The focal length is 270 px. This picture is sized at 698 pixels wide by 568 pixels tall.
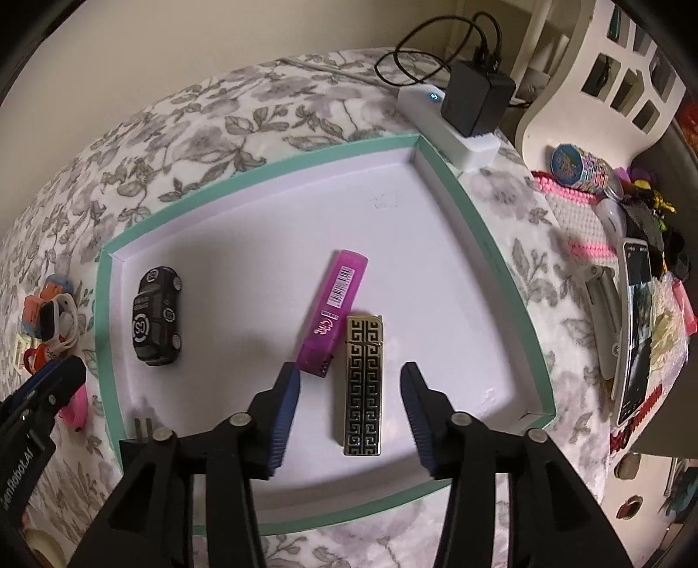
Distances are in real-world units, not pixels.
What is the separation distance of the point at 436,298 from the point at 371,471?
120mm

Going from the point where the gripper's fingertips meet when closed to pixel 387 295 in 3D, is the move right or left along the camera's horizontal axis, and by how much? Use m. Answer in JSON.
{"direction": "right", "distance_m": 0.024}

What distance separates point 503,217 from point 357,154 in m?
0.13

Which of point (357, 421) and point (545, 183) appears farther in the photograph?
point (545, 183)

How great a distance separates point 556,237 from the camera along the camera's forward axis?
191 millimetres

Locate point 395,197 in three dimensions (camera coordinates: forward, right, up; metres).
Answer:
(0.196, 0.037, 0.080)

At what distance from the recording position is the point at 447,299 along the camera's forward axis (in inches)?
6.76

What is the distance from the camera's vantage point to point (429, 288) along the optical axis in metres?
0.17

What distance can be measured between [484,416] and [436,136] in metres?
0.24

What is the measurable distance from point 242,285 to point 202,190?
81 mm

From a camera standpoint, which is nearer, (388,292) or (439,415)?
(439,415)

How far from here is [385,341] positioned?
6.46 inches

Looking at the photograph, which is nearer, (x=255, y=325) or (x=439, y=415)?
(x=439, y=415)

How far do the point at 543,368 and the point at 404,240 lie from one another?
0.13 metres

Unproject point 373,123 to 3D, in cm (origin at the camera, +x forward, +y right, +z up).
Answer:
(22.6, 2.6, 17.6)

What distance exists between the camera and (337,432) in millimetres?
148

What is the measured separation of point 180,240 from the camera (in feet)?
0.61

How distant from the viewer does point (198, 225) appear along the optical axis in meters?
0.19

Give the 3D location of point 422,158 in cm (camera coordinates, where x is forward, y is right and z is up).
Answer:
(19.3, 6.1, 11.7)

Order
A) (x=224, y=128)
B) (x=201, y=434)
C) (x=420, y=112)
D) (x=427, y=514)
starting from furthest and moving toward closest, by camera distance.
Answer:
(x=224, y=128)
(x=420, y=112)
(x=427, y=514)
(x=201, y=434)

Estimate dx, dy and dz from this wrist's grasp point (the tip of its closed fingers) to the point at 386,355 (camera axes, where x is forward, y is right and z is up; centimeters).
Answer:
(3.2, 2.3, 0.2)

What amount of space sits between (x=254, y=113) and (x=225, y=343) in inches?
9.85

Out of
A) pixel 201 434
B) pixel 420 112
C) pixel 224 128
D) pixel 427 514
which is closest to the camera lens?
pixel 201 434

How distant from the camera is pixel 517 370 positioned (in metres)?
0.15

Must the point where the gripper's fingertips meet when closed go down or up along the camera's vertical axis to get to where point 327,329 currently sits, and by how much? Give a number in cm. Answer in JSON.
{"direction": "up", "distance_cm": 2.0}

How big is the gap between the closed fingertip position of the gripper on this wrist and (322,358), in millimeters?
27

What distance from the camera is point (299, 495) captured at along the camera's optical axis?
0.445 ft
